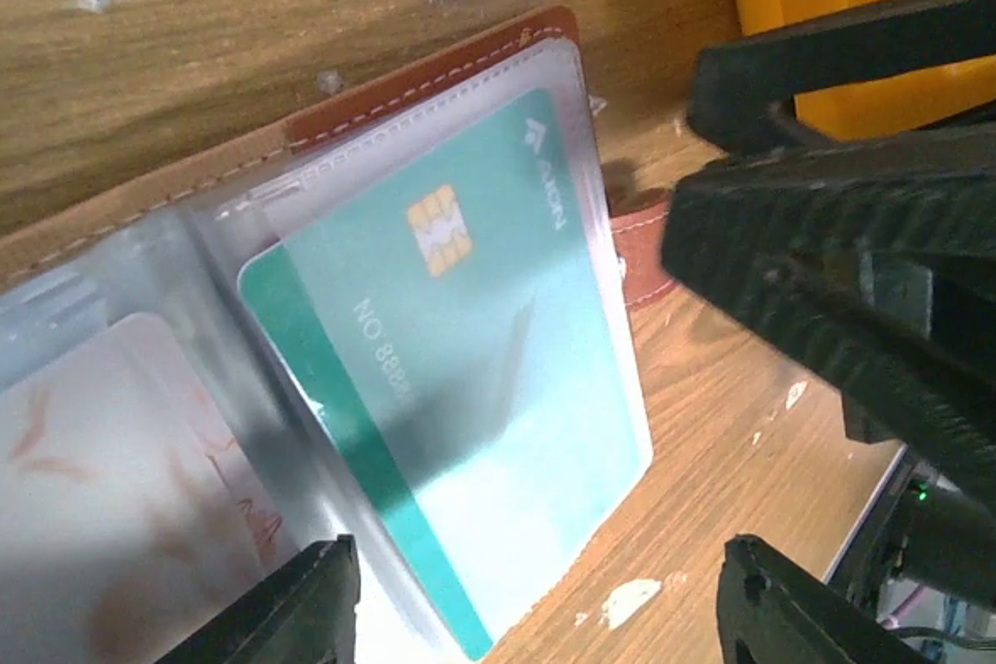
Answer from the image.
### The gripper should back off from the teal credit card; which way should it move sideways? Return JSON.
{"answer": "right"}

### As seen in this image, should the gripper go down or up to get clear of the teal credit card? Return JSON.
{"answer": "down"}

